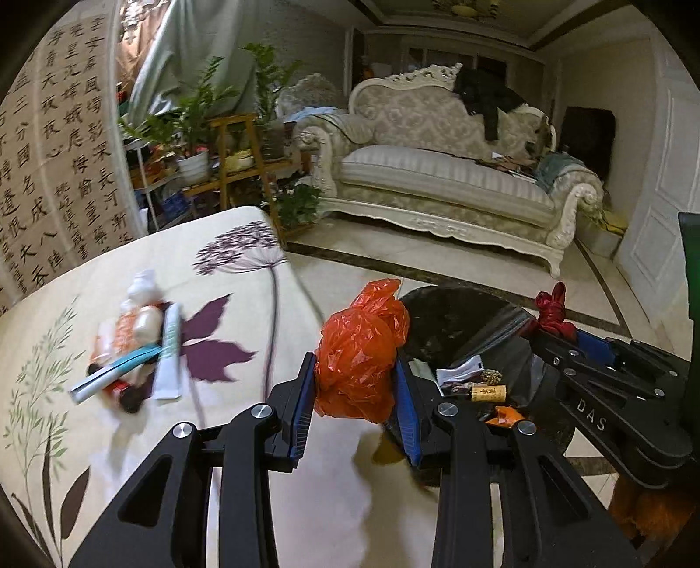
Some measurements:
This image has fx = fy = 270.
(1) Can you estimate how far the point at 283,80 is from the point at 491,125?
Options: 1382 millimeters | 956 millimeters
Solution: 1382 millimeters
(2) Can you estimate how far the point at 523,249 is from the point at 257,196?
Options: 985 millimeters | 1525 millimeters
Solution: 1525 millimeters
(3) Can you estimate how far the point at 470,379 is from the point at 389,438?
Options: 68 millimeters | 36 millimeters | 127 millimeters | 239 millimeters
Solution: 239 millimeters
